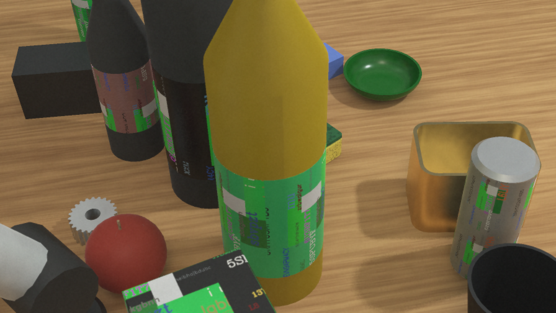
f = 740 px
What depth would a depth sensor at the camera report for the bowl seen at column 382, row 74 (cm)? Round it. Roughly 88 cm from the viewpoint.
Where along the depth axis is the spot at pixel column 428, row 74, counting from the camera (cm)? Round it. Maybe 89 cm.
Determine the distance from the block seen at column 55, row 81 to the gear seen at column 89, row 217. Give it in cm. Round it. That's roughly 18 cm.
Say how far the bowl seen at column 382, row 74 is from the can seen at column 493, row 198. Give it in cm. Round it. They're about 33 cm apart.
I'd like the distance from the camera to the gear seen at column 89, row 217. Give it in cm. Round it. About 71 cm from the camera.
What's the distance from my viewpoint to the can seen at column 493, row 198 (cm)? Round it. Estimated at 58 cm.
The block seen at column 55, row 81 nearer to the lens than the spot at pixel column 249, row 197? Write 1 for yes and 0 for no. 0
